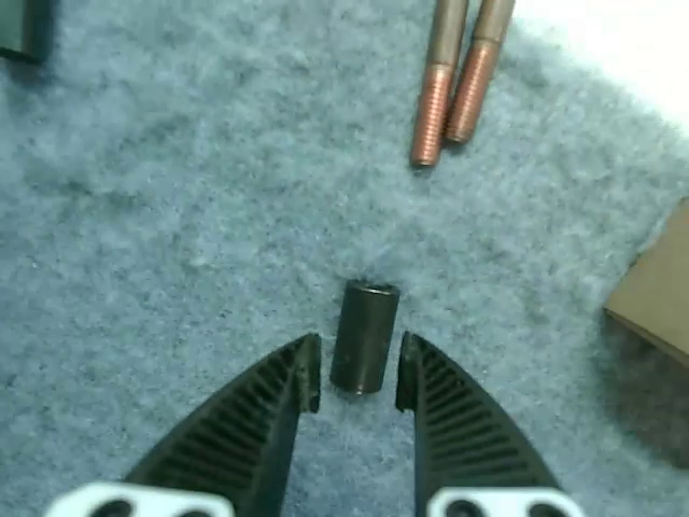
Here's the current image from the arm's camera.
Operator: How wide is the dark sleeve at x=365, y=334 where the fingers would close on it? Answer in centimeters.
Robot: Something like 1.7 centimeters.
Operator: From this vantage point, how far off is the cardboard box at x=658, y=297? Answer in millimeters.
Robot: Its depth is about 139 millimeters.
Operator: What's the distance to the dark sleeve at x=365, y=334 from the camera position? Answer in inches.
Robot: About 5.9 inches from the camera.
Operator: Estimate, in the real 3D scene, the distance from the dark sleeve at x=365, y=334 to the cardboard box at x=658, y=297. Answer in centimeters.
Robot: ~8.5 centimeters
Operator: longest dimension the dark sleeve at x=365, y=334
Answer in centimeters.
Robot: Around 3.5 centimeters long.
